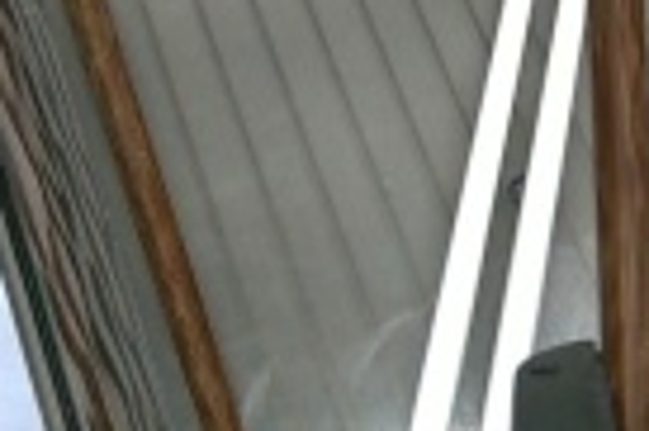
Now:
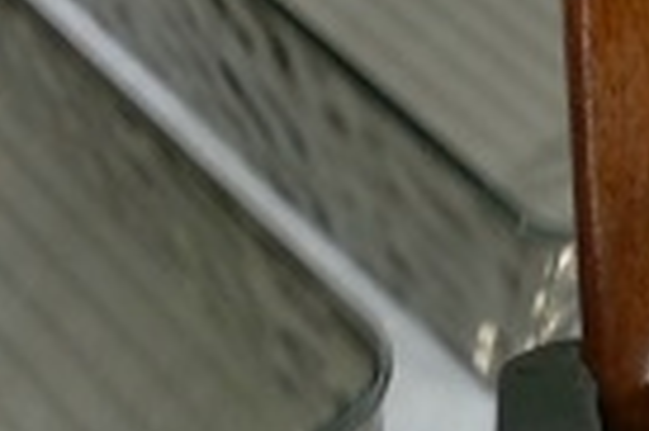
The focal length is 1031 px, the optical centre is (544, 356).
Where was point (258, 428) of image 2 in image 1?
out of view
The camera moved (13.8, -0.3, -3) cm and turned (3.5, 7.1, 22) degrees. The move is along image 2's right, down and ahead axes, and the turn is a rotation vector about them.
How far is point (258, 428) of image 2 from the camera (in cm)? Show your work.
In image 1: out of view, so can't triangulate
Depth ≈ 23.0 cm
